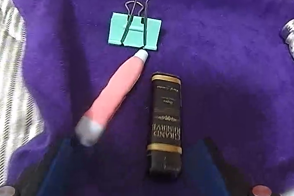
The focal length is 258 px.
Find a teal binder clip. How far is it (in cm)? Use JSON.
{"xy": [135, 31], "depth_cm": 21.1}
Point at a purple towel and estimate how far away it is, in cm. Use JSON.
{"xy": [221, 52], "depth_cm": 23.6}
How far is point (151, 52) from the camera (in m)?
0.218
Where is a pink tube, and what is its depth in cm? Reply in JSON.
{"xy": [115, 93], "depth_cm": 17.4}
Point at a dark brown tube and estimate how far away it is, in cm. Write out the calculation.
Location: (166, 124)
Edges: (150, 126), (181, 126)
Size in the image = 181 − 150 = 31 px
Actual size ≈ 2.1 cm
Depth = focal length × actual size ÷ size in the image = 258 × 2.1 ÷ 31 = 17.5 cm
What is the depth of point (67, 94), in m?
0.144
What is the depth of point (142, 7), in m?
0.239
